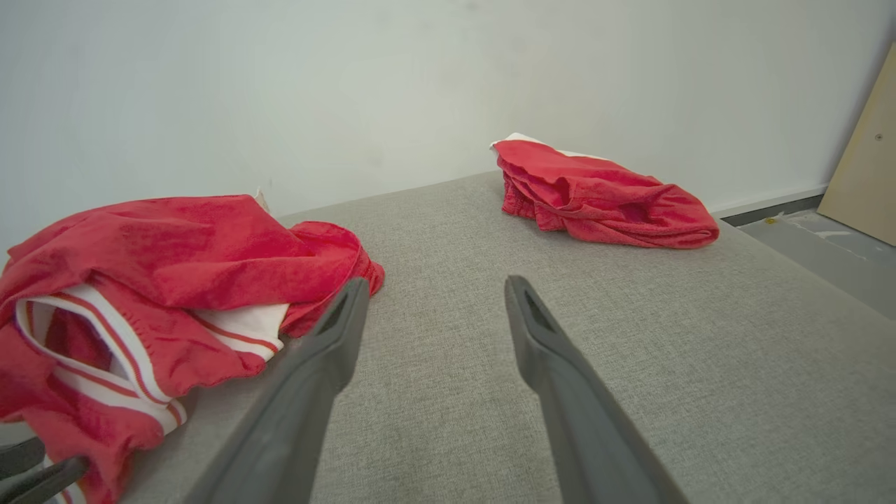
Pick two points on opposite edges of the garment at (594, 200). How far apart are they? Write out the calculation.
Real span: about 18.4 cm
Edge pixels: (504, 174), (717, 236)
Span in the image = sqrt((717 - 504)^2 + (236 - 174)^2) = 222 px
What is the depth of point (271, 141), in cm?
55.2
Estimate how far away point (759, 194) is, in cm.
80.6
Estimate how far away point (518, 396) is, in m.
0.183
